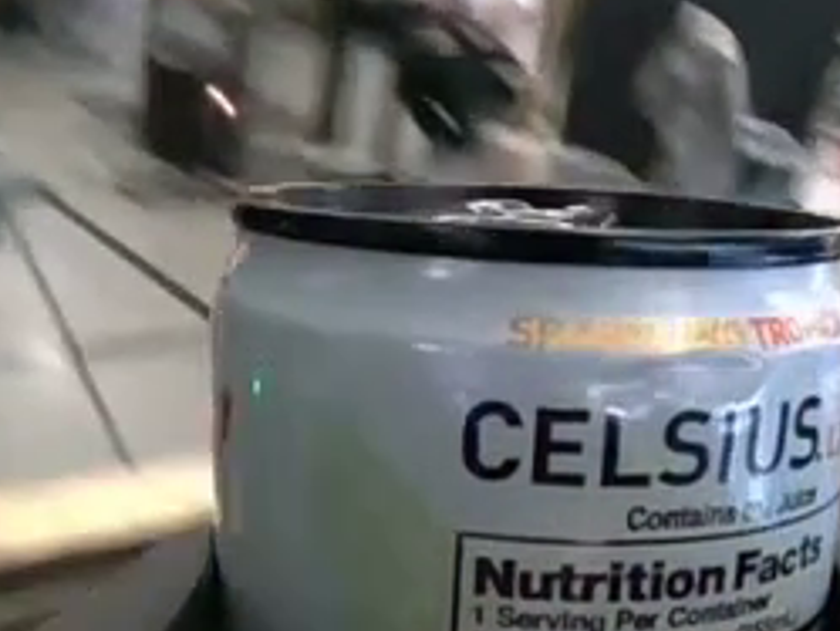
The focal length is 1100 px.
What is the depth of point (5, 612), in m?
0.68
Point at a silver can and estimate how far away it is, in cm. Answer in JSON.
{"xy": [541, 369], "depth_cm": 7.2}
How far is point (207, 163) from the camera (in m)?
5.09
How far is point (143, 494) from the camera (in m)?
0.83
